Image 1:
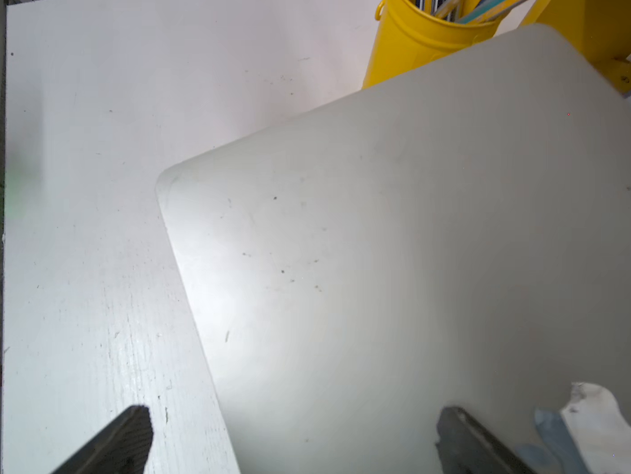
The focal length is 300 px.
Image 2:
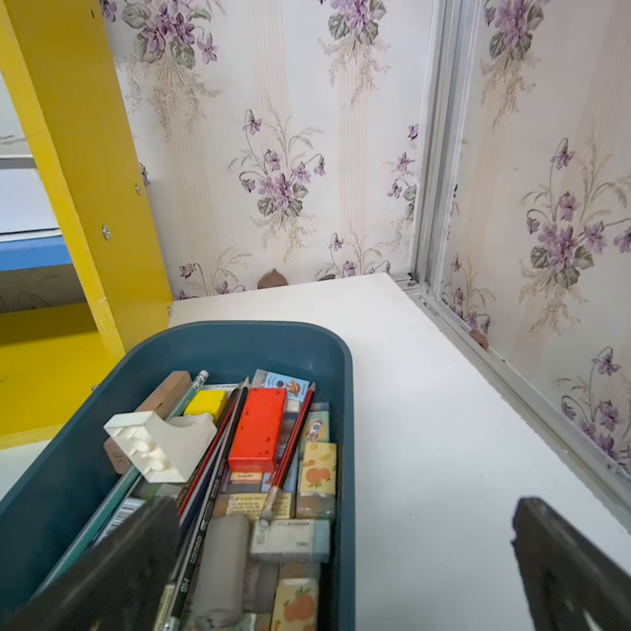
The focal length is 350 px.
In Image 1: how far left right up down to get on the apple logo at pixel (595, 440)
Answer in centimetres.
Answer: Right 9.5 cm / down 0.3 cm.
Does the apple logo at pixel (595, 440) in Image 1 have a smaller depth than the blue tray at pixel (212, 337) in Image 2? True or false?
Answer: True.
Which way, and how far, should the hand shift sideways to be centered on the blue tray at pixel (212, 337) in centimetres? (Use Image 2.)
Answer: Left 10.5 cm.
